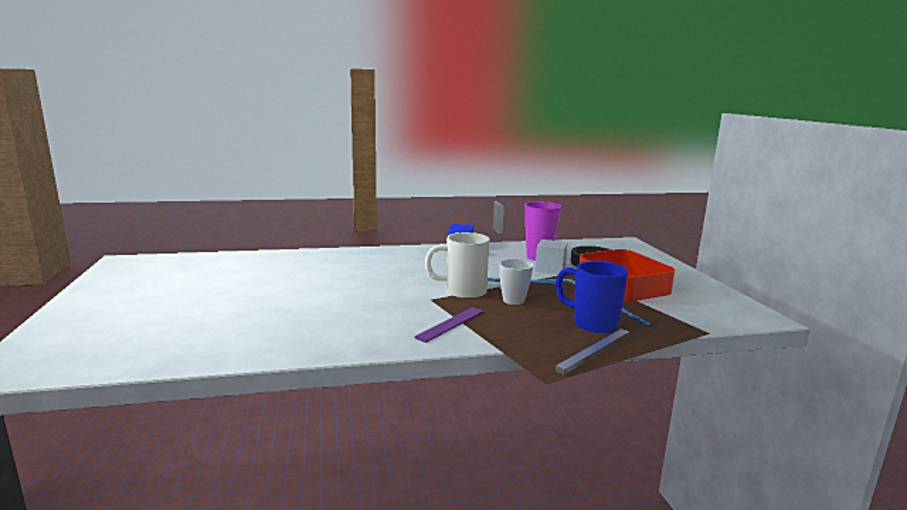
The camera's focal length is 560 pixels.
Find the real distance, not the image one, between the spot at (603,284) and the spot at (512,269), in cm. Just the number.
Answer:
15.2
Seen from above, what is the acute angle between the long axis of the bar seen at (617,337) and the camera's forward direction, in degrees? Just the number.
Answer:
44
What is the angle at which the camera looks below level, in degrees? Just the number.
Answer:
18
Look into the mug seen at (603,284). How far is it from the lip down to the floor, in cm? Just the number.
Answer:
8.3
